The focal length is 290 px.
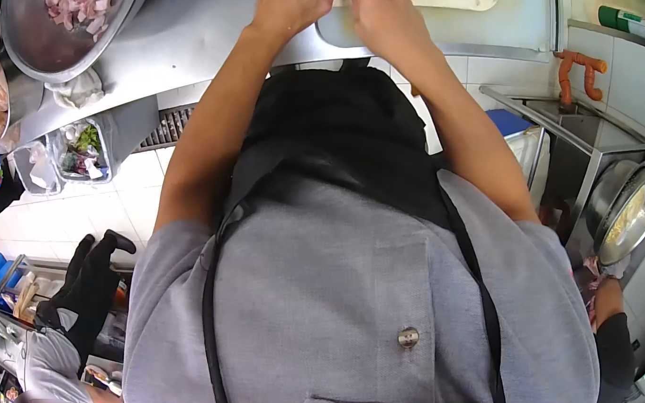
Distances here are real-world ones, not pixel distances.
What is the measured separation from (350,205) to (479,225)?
0.11 meters

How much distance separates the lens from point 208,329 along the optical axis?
0.16 metres

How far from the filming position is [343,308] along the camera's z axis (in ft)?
0.54

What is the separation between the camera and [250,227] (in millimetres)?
217

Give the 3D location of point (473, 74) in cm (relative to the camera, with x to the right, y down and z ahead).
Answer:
(75.4, -62.2, 120.4)

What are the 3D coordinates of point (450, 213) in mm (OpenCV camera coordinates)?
(99, 10, 211)

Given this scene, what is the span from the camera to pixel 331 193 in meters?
0.23

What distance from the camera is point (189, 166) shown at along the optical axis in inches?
10.98

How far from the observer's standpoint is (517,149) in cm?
101.8

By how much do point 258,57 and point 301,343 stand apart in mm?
285

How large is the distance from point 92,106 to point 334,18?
0.46 meters

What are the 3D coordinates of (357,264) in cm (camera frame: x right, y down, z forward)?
(2.2, 4.0, 17.9)

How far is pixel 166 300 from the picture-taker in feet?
0.62

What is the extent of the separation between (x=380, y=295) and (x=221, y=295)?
0.333 ft

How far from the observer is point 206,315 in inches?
6.71

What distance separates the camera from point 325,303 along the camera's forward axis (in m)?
0.17
